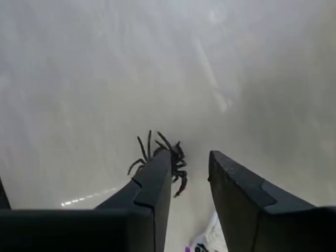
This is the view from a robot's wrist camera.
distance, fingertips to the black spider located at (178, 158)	2.1 centimeters
